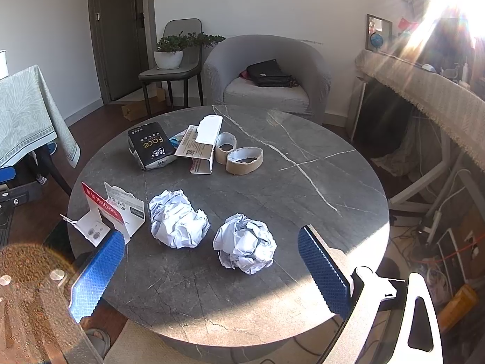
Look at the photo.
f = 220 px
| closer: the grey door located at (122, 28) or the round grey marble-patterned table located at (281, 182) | The round grey marble-patterned table. |
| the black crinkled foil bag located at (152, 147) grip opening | 0.058 meters. |
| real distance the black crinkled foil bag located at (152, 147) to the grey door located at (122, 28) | 2.674 meters. |
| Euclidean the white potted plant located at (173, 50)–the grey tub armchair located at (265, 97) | 0.717 meters. |
